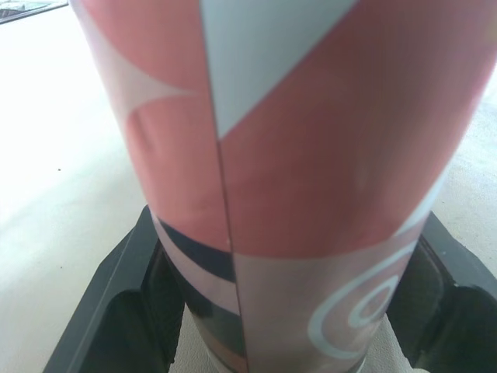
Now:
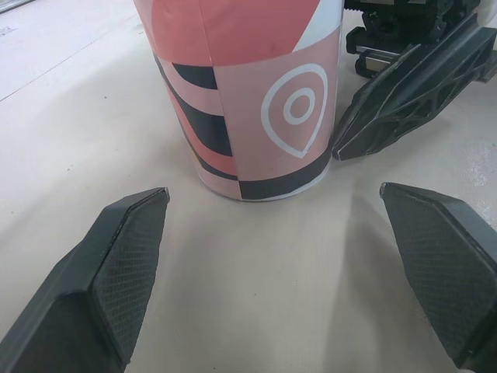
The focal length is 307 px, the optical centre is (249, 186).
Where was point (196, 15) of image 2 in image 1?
moved
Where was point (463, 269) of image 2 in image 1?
on the gripper
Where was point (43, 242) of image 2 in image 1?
out of view
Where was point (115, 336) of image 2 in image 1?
on the gripper
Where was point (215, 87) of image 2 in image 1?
moved
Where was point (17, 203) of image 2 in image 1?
out of view
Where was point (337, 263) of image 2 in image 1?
out of view
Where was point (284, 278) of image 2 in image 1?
out of view
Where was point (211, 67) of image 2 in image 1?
moved
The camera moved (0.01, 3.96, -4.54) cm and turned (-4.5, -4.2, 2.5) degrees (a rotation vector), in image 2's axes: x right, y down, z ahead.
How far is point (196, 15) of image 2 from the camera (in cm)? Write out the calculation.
In image 1: it moved, so can't triangulate
Estimated depth ≈ 6.8 cm
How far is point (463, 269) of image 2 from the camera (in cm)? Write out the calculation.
In image 1: it moves with the camera, so can't triangulate
Estimated depth ≈ 6.3 cm
